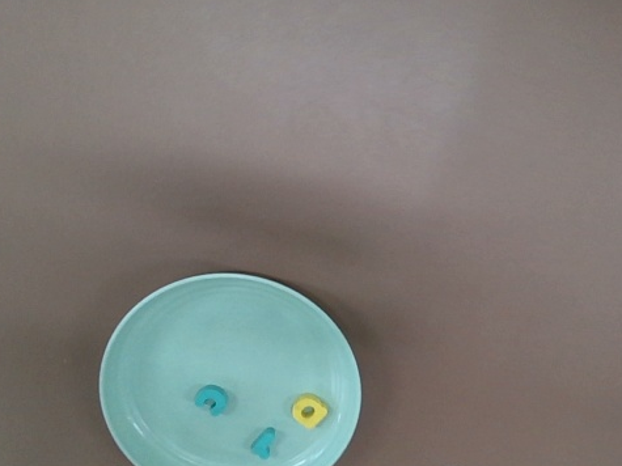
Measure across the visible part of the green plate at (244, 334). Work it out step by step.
Real span ≈ 19.5 cm
Opposite edges: (100, 389), (359, 389)
Span in pixels = 359 - 100 = 259 px
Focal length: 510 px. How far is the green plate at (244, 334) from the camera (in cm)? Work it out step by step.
Distance = focal length * real span / span in pixels = 510 * 19.5 / 259 = 38.4 cm
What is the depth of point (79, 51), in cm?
33.3
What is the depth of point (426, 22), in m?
0.34
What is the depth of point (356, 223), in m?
0.37
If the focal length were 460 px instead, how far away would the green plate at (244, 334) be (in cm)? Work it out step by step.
Distance = focal length * real span / span in pixels = 460 * 19.5 / 259 = 34.6 cm
